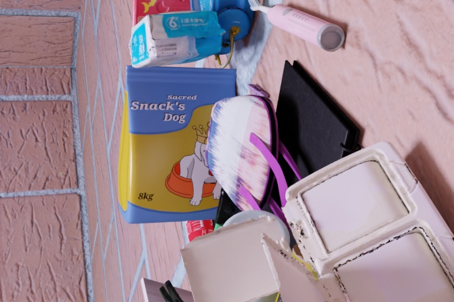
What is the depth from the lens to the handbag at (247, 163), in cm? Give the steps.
Opposite edges: (232, 97), (283, 221)
Actual size parallel to the image plane ≈ 14.2 cm
Apparent size = √((283 − 232)² + (221 − 97)²) = 134 px
Focal length ≈ 620 px
Depth = focal length × actual size / apparent size = 620 × 14.2 / 134 = 65.7 cm
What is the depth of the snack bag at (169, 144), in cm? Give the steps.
Opposite edges: (174, 66), (174, 222)
Actual size parallel to the image plane ≈ 21.3 cm
Apparent size = 222 − 66 = 156 px
Depth = focal length × actual size / apparent size = 620 × 21.3 / 156 = 84.7 cm
